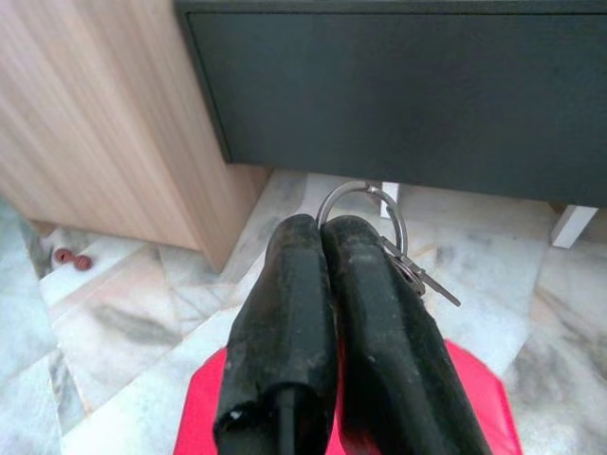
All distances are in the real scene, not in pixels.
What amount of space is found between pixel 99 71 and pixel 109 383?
2.015 feet

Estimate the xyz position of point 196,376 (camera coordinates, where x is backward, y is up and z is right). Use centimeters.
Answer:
(-33.8, -13.4, -9.0)

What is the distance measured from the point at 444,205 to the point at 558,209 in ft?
0.91

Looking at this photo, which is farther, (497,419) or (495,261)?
(495,261)

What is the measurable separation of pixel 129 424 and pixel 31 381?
0.26m

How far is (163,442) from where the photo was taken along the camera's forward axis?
707 millimetres

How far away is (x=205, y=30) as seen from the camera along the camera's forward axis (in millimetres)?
629

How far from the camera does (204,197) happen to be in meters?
0.81

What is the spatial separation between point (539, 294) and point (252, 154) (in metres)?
0.69

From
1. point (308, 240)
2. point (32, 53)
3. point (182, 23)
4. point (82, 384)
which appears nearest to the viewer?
point (308, 240)

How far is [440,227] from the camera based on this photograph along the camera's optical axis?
0.95 metres

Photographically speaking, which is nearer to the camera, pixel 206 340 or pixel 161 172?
pixel 161 172

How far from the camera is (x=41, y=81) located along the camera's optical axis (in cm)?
59.4

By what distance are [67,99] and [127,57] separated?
13.8 centimetres

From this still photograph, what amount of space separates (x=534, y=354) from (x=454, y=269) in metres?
0.23

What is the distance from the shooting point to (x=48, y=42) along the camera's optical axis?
527mm

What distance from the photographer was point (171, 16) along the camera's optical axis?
24.37 inches

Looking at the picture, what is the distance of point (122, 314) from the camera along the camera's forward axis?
0.90m

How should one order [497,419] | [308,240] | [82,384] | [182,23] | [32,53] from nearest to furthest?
[308,240]
[497,419]
[32,53]
[182,23]
[82,384]

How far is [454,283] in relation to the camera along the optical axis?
0.85 m

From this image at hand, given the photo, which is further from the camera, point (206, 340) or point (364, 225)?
point (206, 340)

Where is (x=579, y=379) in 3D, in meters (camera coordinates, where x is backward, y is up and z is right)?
(-0.699, -0.284, 0.527)

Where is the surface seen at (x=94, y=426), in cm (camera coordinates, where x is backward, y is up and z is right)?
(-74.0, -38.8, -39.5)
